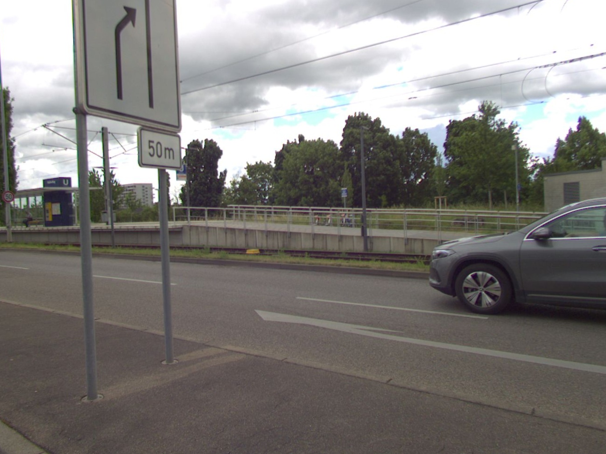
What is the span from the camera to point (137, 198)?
49.8 metres

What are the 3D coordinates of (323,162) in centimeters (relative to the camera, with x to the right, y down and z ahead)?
(184, -581, 4396)

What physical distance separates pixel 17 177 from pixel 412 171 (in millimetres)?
35330

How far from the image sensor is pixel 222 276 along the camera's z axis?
1105 cm

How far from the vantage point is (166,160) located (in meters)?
4.15

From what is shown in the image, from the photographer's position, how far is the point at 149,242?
2497 centimetres

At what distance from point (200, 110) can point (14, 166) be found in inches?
1011

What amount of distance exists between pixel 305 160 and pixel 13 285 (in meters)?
35.7

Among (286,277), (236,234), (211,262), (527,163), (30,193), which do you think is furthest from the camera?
(527,163)

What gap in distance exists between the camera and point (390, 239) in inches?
710

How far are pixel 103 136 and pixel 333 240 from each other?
1898 cm

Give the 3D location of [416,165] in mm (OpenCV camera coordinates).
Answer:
(11005, -5933, 47556)

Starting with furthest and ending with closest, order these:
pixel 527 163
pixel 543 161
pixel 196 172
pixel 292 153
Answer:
1. pixel 196 172
2. pixel 292 153
3. pixel 543 161
4. pixel 527 163

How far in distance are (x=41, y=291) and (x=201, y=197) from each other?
47676 millimetres

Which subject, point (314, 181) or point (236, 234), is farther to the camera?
point (314, 181)

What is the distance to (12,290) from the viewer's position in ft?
30.2

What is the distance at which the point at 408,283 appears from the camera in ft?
32.4

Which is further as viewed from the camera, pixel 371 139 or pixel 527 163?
pixel 371 139

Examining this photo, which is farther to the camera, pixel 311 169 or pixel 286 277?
pixel 311 169

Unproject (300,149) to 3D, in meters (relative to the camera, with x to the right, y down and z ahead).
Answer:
(-0.33, -7.65, 47.20)

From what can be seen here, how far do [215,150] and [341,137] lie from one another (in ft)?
55.4

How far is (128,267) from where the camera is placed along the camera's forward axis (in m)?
13.5

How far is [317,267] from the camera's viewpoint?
462 inches
